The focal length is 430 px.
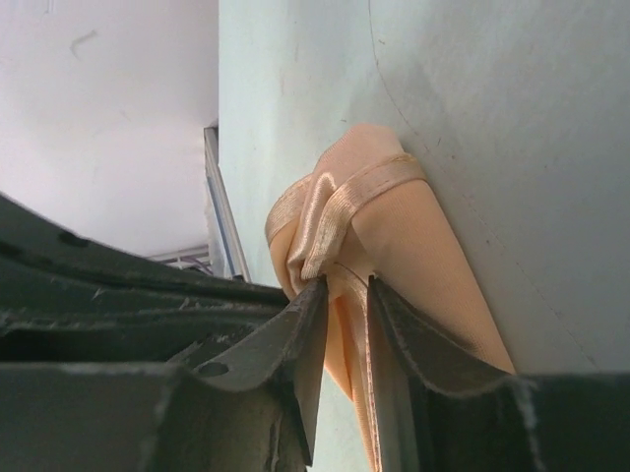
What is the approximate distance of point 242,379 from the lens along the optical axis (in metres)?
0.07

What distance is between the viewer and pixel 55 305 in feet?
0.39

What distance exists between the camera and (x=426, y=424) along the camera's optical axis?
60mm

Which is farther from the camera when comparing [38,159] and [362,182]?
[38,159]

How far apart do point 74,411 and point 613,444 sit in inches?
1.52

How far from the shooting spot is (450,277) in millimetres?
104

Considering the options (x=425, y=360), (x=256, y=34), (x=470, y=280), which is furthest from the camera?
(x=256, y=34)

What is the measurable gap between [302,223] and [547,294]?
7.8 cm

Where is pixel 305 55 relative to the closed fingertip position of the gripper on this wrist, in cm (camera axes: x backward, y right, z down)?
(-4.2, -1.5, -9.8)

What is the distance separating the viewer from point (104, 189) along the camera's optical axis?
610mm

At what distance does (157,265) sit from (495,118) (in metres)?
0.11

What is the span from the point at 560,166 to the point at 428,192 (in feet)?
0.13

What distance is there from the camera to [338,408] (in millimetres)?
233

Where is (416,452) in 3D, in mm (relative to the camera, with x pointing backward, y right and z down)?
(-70, 17, 37)

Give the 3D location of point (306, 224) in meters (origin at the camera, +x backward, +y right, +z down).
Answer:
(-0.138, -0.002, -0.004)

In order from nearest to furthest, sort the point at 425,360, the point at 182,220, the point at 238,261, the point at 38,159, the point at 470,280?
the point at 425,360 < the point at 470,280 < the point at 238,261 < the point at 38,159 < the point at 182,220

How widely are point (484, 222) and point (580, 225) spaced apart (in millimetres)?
26

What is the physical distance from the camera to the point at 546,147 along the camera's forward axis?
0.08 m

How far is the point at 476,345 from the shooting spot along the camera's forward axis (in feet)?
0.32

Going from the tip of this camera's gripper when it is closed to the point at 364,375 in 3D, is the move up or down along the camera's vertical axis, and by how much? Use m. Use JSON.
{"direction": "down", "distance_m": 0.030}

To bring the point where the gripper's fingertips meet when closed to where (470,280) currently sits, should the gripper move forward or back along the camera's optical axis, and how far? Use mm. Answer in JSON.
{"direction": "back", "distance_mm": 45}

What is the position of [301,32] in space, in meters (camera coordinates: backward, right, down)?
(-0.191, -0.006, -0.091)

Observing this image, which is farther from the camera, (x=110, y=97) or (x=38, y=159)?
(x=38, y=159)

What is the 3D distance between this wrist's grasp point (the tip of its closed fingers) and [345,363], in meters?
0.03

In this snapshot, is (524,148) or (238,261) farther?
(238,261)

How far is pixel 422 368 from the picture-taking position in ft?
0.24

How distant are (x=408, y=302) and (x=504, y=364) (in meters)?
0.03
